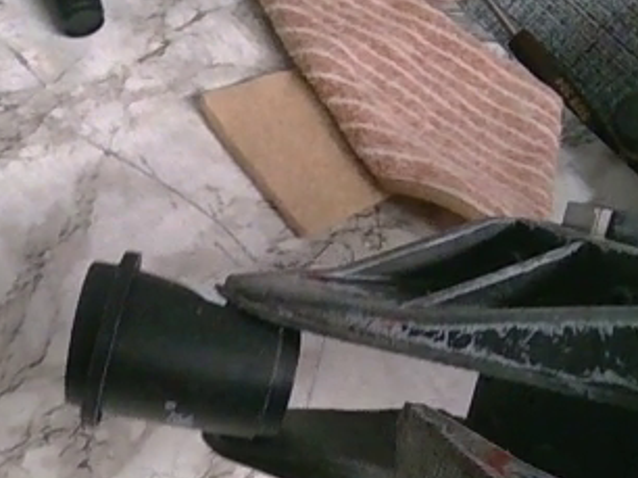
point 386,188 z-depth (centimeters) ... 47.9
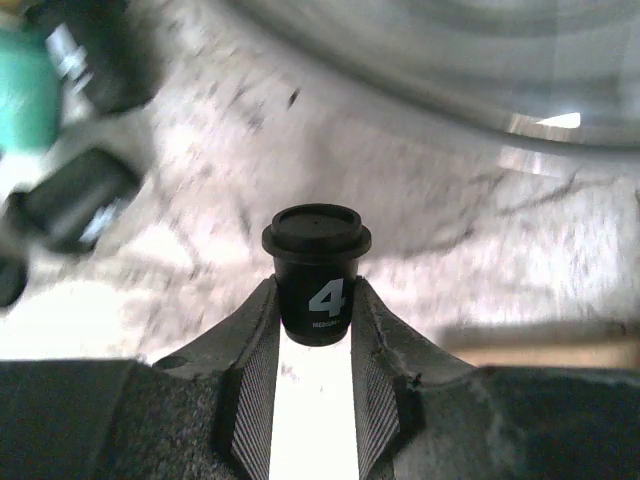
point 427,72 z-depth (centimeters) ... 14.7
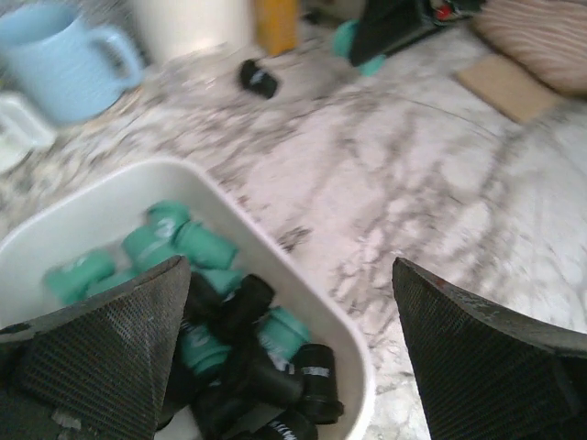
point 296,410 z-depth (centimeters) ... 20.6
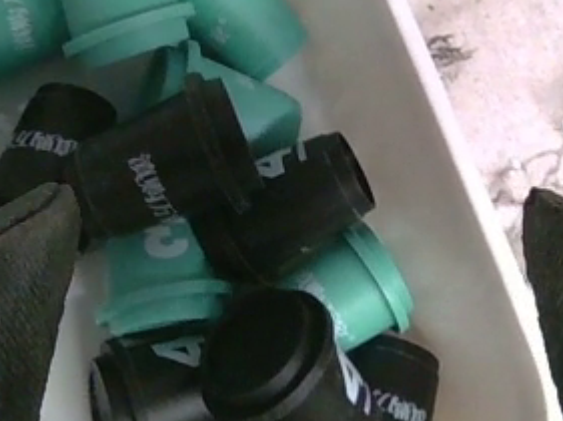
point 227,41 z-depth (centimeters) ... 22.6
